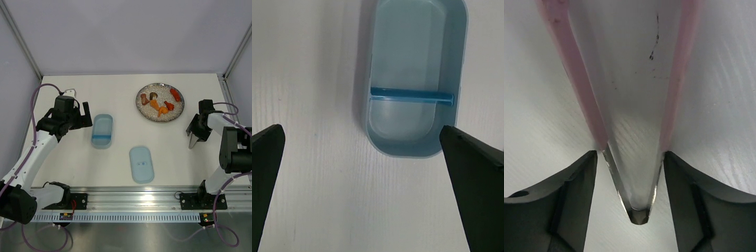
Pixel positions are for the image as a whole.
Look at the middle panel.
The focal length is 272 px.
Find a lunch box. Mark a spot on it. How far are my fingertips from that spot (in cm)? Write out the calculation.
Where the fingertips would meet: pixel (364, 132), depth: about 14.9 cm
Lunch box: pixel (411, 25), depth: about 31.9 cm
Ahead = object depth - fingertip depth = 31.9 - 14.9 = 17.0 cm
Right of the fingertips: about 5.4 cm
Down from the fingertips: about -10.4 cm
Total distance = sqrt(ahead^2 + right^2 + down^2) = sqrt(17.0^2 + 5.4^2 + (-10.4)^2) = 20.6 cm
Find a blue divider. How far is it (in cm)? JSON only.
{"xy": [411, 94], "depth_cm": 31.8}
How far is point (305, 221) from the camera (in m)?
0.319
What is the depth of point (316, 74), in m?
0.307
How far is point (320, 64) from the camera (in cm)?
30.6
